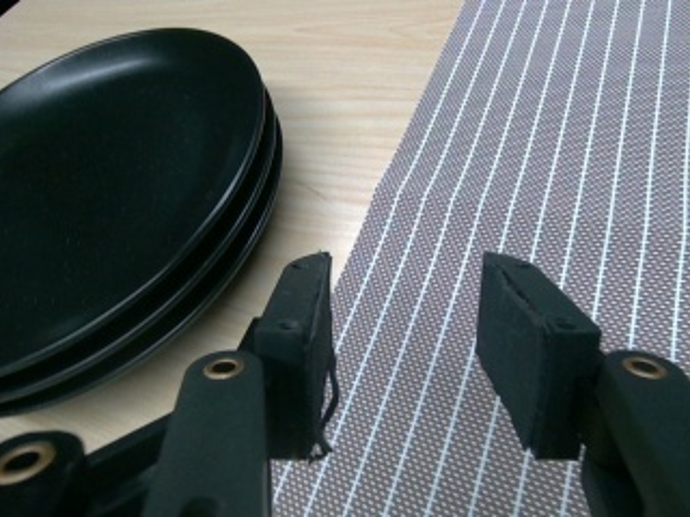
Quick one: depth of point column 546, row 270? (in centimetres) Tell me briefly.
Point column 546, row 270 is at a depth of 18.0 centimeters.
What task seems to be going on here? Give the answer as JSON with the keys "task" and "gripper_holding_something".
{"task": "probably setting or clearing a table, handling plates near a placemat", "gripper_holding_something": false}
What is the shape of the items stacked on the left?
Round, with slightly raised rims
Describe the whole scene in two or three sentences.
A stack of black plates sits on a light wood-grain surface at the left. To the right lies a woven grey-brown mat with pale stripes. Two black gripper fingers reach in from the bottom, open and with nothing between them.
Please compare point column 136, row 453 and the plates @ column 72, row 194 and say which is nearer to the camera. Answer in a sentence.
Weighing point column 136, row 453 against the plates @ column 72, row 194 for camera distance, the nearer is point column 136, row 453.
